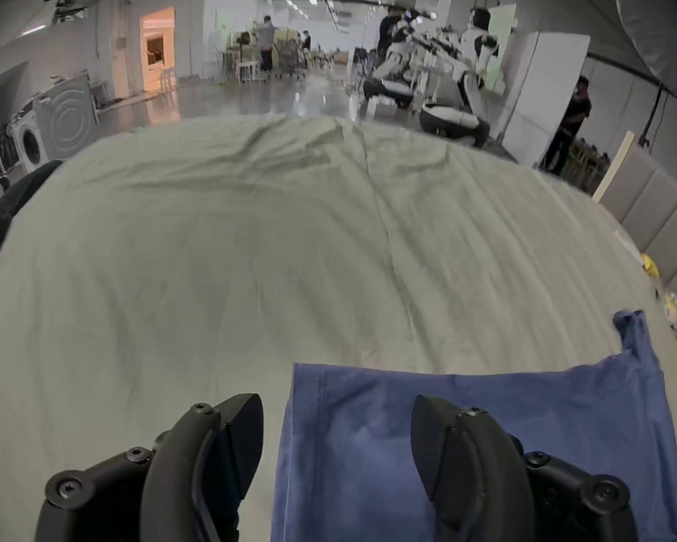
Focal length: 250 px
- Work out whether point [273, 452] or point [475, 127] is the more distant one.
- point [475, 127]
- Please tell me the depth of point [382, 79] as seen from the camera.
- 2.8m
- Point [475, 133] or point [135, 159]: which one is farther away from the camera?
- point [475, 133]
